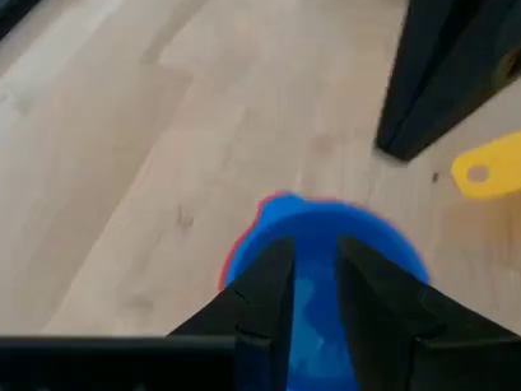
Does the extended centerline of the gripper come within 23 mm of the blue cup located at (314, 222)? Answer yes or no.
Yes.
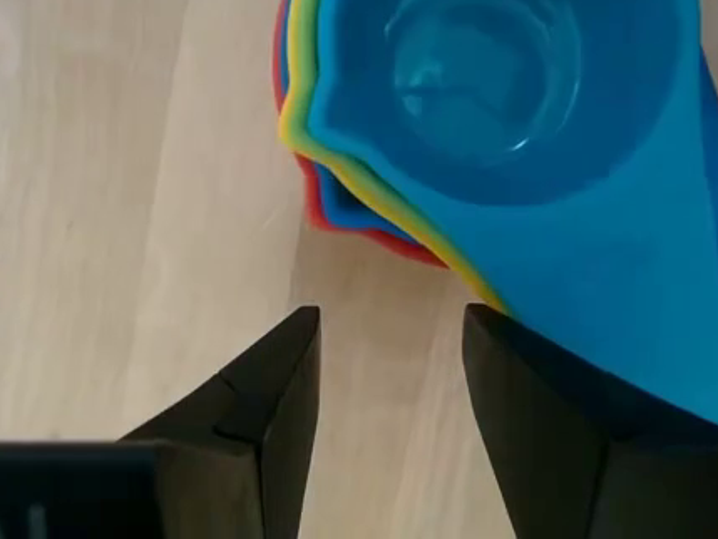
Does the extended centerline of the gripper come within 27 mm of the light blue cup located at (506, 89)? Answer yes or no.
No.
